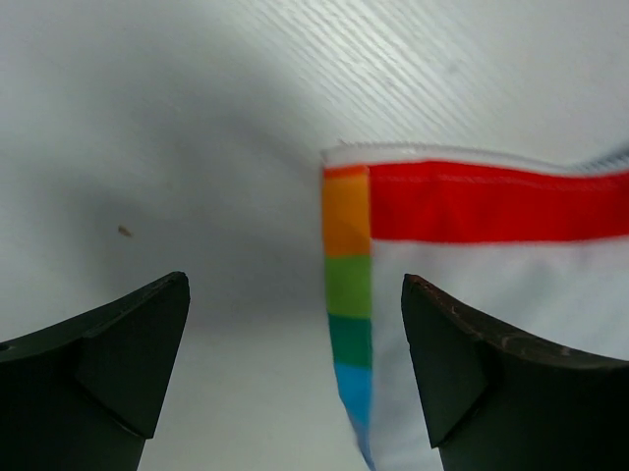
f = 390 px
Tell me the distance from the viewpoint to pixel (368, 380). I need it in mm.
211

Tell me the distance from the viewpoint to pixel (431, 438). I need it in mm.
113

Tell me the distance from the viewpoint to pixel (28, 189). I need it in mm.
152

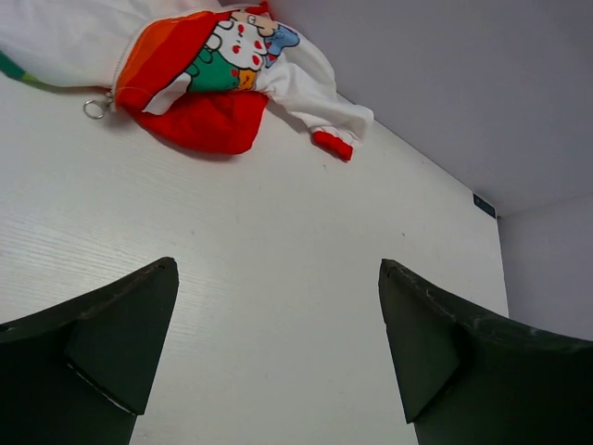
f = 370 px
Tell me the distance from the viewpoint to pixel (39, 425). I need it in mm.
73

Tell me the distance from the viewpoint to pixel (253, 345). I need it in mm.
434

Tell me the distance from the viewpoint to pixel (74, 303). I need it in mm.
96

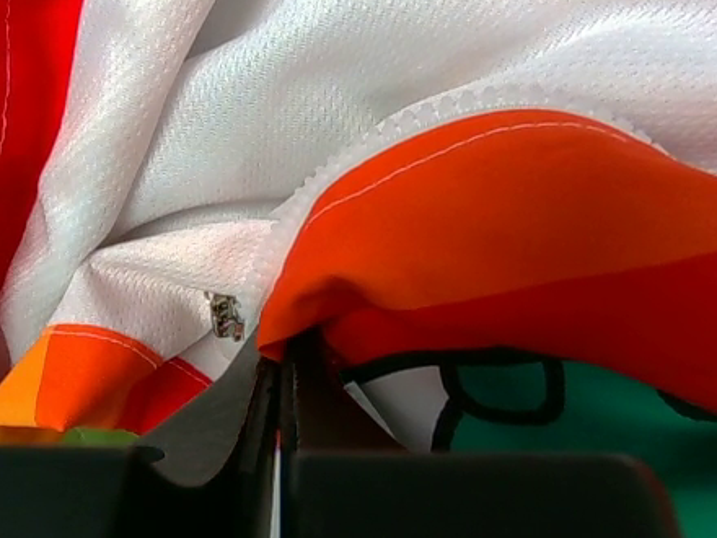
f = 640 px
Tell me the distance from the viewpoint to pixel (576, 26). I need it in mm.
119

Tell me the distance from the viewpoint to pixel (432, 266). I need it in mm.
119

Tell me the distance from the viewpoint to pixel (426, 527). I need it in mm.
32

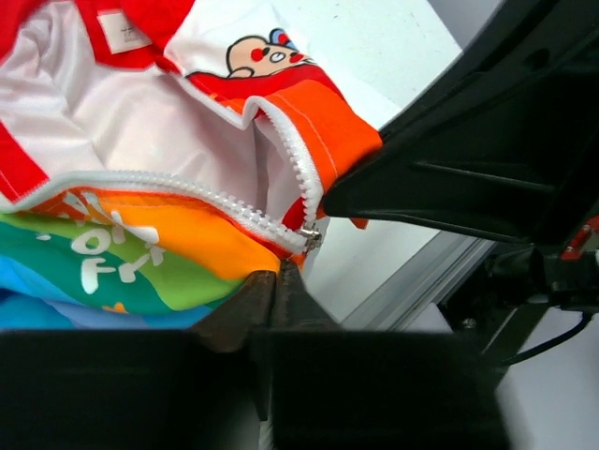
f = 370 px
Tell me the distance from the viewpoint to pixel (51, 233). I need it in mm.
179

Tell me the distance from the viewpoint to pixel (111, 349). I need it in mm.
34

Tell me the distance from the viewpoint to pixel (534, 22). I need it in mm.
119

